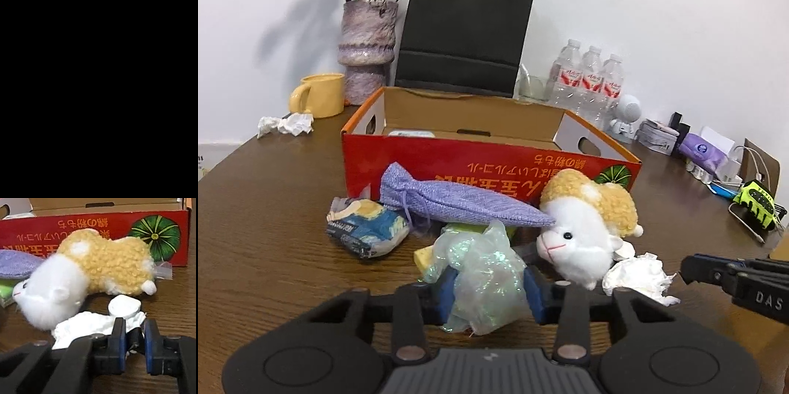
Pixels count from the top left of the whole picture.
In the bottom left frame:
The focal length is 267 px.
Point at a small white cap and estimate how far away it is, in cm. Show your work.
Location: (123, 306)
Endpoints: (109, 302), (139, 311)
Span in the image = √((139 - 109)² + (311 - 302)²) = 31 px
True span ≈ 2.9 cm
Distance from the camera = focal length × true span / span in the image = 267 × 2.9 / 31 = 25.0 cm
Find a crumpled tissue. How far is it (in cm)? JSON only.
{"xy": [90, 326], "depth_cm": 19.3}
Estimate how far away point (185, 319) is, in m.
0.236
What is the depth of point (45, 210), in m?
0.535
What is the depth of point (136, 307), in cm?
23.7
